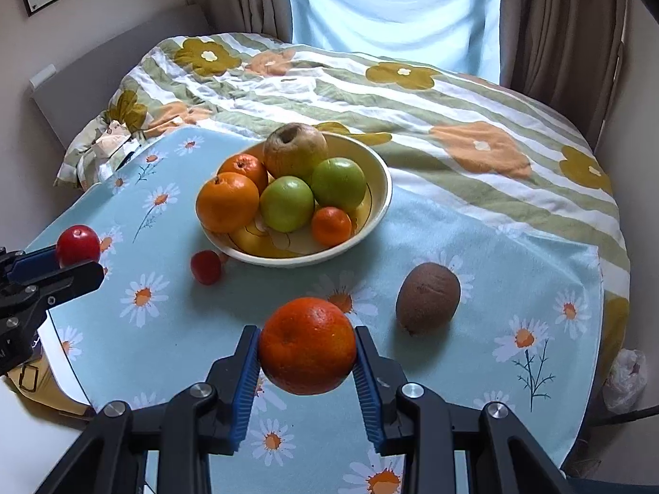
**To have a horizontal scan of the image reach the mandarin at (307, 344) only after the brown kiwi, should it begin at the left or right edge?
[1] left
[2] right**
[2]

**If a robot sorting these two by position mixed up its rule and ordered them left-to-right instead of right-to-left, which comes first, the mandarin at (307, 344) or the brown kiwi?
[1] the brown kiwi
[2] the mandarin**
[2]

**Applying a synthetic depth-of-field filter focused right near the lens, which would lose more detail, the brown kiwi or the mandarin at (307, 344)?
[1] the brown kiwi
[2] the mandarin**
[1]

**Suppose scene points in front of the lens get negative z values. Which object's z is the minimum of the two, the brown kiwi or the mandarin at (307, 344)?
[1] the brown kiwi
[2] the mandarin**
[1]

